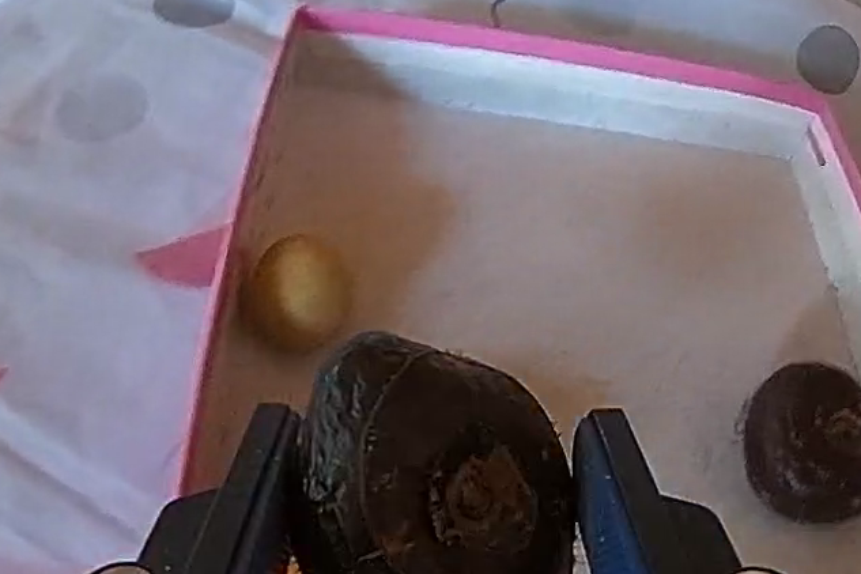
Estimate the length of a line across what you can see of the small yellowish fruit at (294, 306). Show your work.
Real size ≈ 2.7 cm
Edge pixels: (272, 346), (328, 248)
Apparent size = √((328 − 272)² + (346 − 248)²) = 113 px
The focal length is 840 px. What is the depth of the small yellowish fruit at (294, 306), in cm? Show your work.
Distance from the camera = focal length × real size / apparent size = 840 × 2.7 / 113 = 20.1 cm
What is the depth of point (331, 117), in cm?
25.9
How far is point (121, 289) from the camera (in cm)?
21.0
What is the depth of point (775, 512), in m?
0.195
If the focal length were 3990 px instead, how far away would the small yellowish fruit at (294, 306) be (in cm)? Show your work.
Distance from the camera = focal length × real size / apparent size = 3990 × 2.7 / 113 = 95.3 cm
